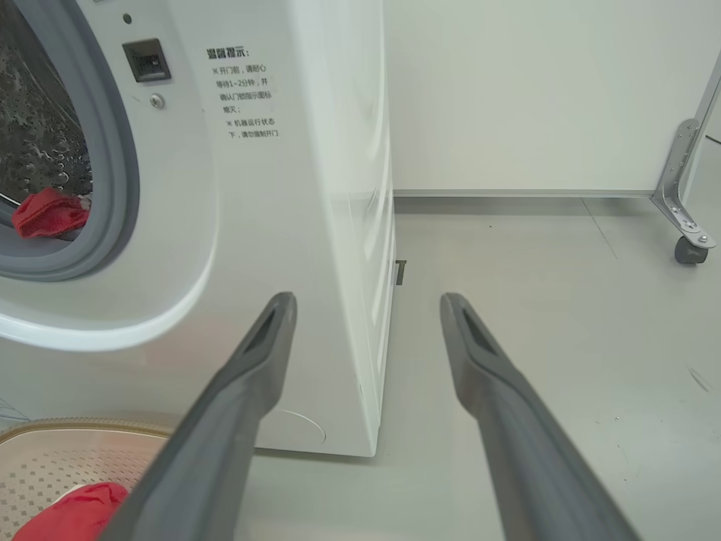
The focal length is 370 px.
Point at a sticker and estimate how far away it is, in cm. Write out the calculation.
Location: (242, 77)
Opposite edges: (217, 98), (273, 87)
Span in pixels = √((273 - 217)² + (98 - 87)²) = 57 px
Actual span ≈ 2.9 cm
Distance = focal length · actual span / span in pixels = 370 · 2.9 / 57 = 18.8 cm
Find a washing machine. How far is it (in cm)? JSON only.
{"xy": [188, 110], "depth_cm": 20.4}
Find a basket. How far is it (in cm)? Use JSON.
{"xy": [48, 455], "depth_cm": 38.9}
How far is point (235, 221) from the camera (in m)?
0.229
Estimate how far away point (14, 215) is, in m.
0.329
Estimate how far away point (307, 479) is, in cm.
43.1
